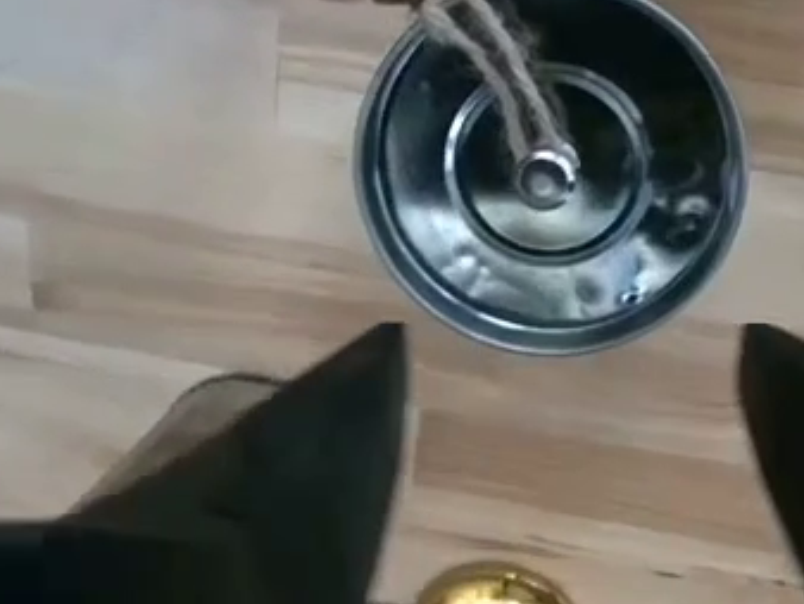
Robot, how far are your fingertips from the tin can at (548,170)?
Around 45 mm.
